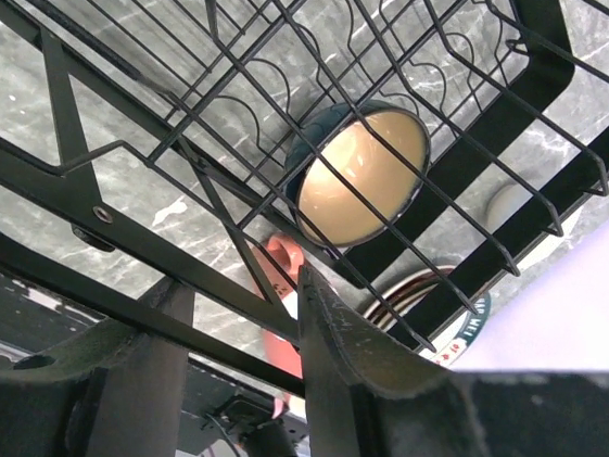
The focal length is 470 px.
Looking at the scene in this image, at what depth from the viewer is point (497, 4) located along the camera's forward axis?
44.7cm

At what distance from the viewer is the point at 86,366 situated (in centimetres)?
6.8

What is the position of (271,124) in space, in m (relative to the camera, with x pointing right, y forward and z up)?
(-0.029, 0.404, 0.090)

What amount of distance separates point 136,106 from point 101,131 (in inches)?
1.47

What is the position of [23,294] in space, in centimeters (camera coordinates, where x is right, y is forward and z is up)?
(-24.0, 38.1, -5.7)

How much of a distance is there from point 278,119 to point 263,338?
26.7 cm

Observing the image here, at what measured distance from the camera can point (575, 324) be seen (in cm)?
80.9

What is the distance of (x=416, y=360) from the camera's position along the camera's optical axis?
7.7 centimetres

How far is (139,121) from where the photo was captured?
32.3cm

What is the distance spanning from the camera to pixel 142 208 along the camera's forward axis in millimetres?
390

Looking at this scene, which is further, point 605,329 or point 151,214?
point 605,329

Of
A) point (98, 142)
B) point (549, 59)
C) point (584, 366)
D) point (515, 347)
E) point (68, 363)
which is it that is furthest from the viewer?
point (515, 347)

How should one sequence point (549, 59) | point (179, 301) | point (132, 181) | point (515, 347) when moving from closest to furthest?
point (179, 301)
point (132, 181)
point (549, 59)
point (515, 347)

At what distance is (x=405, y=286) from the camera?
586mm

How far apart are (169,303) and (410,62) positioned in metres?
0.391

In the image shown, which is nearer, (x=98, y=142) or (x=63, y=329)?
(x=98, y=142)

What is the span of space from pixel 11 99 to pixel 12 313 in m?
0.190

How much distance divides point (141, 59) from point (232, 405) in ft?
1.478

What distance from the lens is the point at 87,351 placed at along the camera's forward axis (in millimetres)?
77

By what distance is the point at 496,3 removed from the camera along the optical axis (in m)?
0.446

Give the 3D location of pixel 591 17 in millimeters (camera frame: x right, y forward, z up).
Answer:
(305, 518, 225)

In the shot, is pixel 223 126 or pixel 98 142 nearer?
pixel 98 142

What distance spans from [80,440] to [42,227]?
1.160ft
